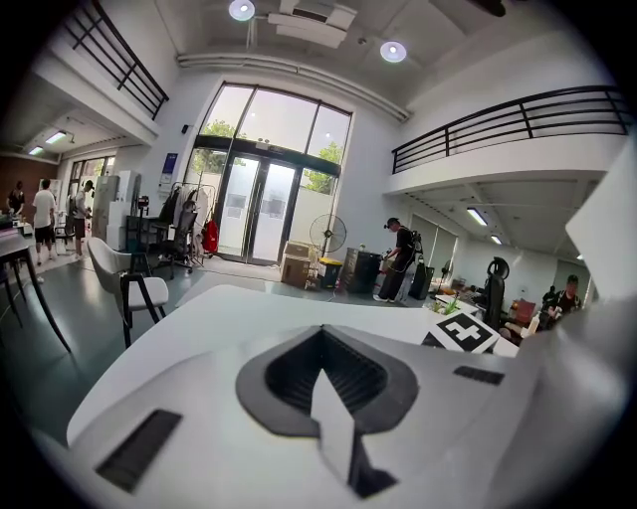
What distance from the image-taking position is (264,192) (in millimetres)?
3133

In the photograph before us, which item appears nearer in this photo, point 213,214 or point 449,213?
point 213,214

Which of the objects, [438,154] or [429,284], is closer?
[438,154]

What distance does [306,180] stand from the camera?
3333 mm

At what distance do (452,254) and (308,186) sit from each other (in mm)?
6298

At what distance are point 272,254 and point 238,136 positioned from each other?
293.5 centimetres

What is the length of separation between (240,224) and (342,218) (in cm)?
237.4

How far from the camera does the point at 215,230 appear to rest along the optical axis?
2.675 meters

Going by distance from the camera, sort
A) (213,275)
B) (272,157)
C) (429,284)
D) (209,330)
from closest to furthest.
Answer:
(209,330) → (213,275) → (272,157) → (429,284)

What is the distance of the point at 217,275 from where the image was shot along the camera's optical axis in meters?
2.247

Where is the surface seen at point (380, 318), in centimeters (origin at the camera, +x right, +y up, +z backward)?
(21.6, -23.2, -49.4)

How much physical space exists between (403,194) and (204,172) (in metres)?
5.157

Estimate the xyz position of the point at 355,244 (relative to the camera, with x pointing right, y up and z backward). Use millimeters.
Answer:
(885, 255, -3683)

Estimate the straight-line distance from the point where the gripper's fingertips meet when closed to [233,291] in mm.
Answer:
458

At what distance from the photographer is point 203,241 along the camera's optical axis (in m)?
2.515

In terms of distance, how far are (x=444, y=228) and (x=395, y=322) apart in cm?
617.3

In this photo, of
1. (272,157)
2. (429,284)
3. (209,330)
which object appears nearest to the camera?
(209,330)

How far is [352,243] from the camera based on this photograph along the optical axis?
3656mm

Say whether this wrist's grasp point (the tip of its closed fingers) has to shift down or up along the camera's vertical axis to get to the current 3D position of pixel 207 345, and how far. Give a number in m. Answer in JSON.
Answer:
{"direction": "down", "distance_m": 0.123}

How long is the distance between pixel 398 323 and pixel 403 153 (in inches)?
173.09

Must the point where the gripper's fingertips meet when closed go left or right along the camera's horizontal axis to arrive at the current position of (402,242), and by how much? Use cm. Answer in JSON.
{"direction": "right", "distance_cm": 156.2}

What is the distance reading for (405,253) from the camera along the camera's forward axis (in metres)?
2.658

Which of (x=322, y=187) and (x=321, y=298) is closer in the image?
(x=321, y=298)

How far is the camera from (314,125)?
309.7 cm

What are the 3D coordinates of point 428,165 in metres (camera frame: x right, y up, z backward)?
(2.178, 1.795, -2.380)

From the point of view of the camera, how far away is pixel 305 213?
11.329ft

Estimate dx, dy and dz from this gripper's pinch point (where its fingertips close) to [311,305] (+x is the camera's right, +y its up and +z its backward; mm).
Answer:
(-40, -125, -391)
